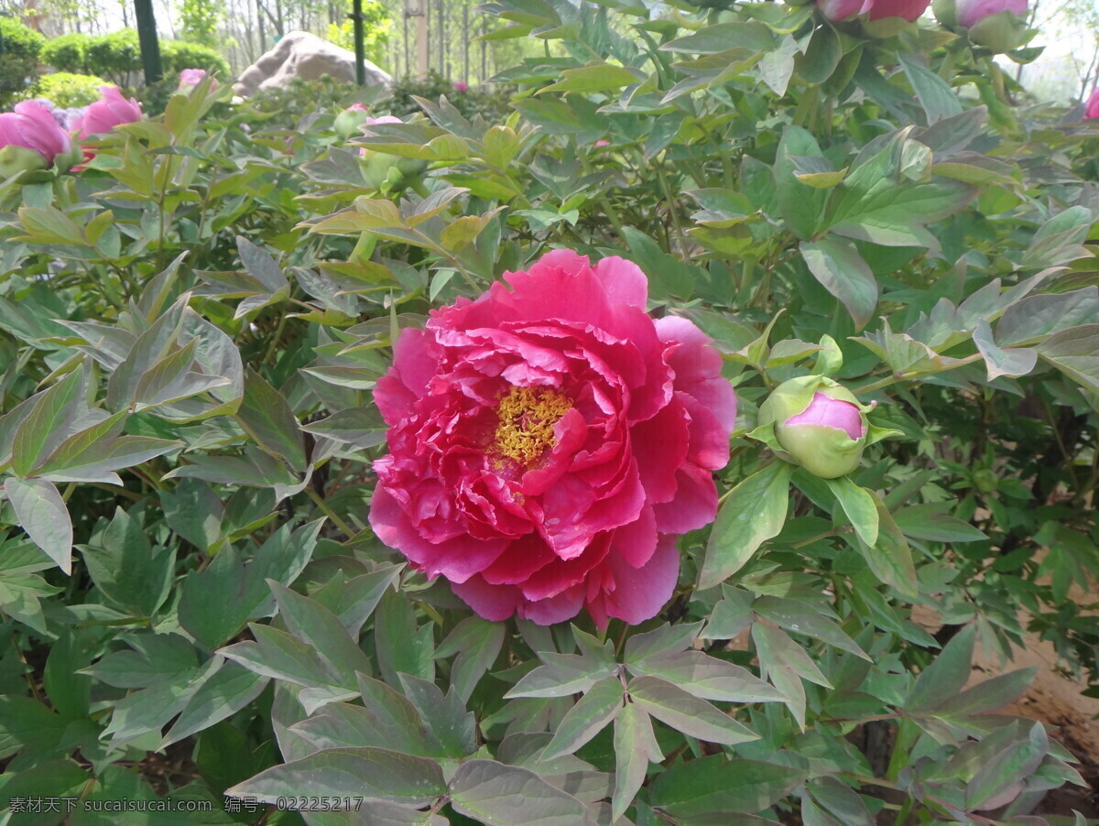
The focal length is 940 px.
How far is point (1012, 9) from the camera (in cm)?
56.9
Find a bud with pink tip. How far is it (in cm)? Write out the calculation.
Location: (815, 425)
Edge pixels: (767, 396), (862, 452)
Apparent span = sqrt((862 - 767)**2 + (452 - 396)**2) = 110 px
Real span ~ 4.8 cm
Depth = focal length * real span / apparent span = 940 * 4.8 / 110 = 41.0 cm
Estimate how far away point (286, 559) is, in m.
0.479
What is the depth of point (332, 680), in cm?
42.6
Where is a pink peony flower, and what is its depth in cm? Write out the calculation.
Location: (551, 444)
Edge pixels: (462, 599), (644, 276)
Apparent span = sqrt((644 - 462)**2 + (599 - 276)**2) = 371 px
Real span ~ 17.3 cm
Depth = focal length * real span / apparent span = 940 * 17.3 / 371 = 43.8 cm
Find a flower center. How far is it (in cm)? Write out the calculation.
Location: (528, 422)
Edge pixels: (505, 455), (550, 389)
Apparent span = sqrt((550 - 505)**2 + (455 - 389)**2) = 80 px
Real span ~ 4.0 cm
Depth = focal length * real span / apparent span = 940 * 4.0 / 80 = 47.0 cm
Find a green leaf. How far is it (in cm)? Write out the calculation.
Location: (348, 777)
Edge pixels: (225, 790), (440, 775)
Apparent span = sqrt((440 - 225)**2 + (790 - 775)**2) = 216 px
Real span ~ 8.8 cm
Depth = focal length * real span / apparent span = 940 * 8.8 / 216 = 38.3 cm
